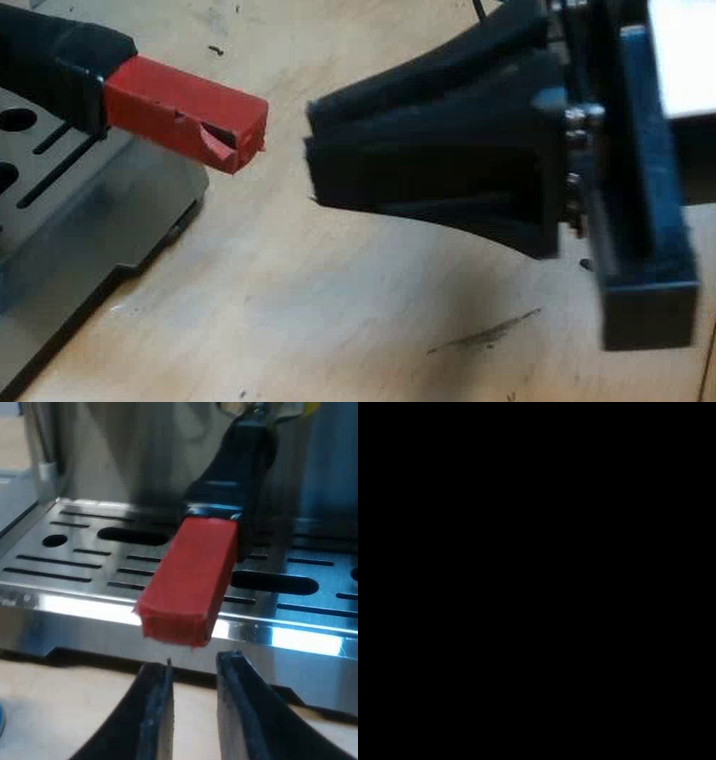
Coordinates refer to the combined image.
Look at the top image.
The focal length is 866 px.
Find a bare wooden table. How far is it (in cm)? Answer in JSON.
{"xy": [304, 401], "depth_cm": 37.1}
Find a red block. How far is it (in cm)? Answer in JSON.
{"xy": [182, 112], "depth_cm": 25.3}
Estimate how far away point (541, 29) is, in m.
0.244
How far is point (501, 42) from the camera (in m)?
0.247
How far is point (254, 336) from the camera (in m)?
0.394
